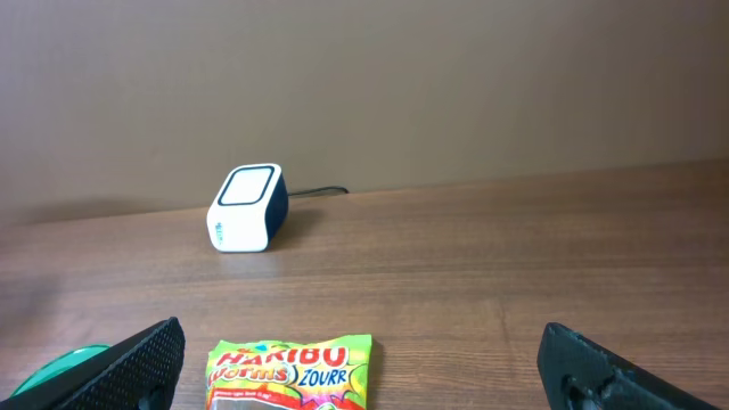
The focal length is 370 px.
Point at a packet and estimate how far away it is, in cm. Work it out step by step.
Location: (269, 374)
Opposite edges: (206, 372), (367, 372)
Size in the image = 367 - 206 = 161 px
True size ≈ 12.6 cm
Distance = focal length * true size / size in the image = 370 * 12.6 / 161 = 29.0 cm
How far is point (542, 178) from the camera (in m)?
0.588
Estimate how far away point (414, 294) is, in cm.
38.7
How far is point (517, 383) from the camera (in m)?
0.279
